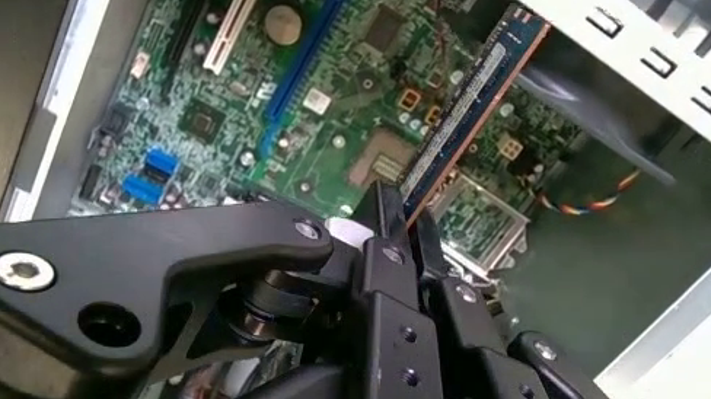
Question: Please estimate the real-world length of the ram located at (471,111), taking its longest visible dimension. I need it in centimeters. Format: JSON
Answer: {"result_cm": 5.3}

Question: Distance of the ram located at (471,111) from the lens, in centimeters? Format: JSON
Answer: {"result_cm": 13.9}

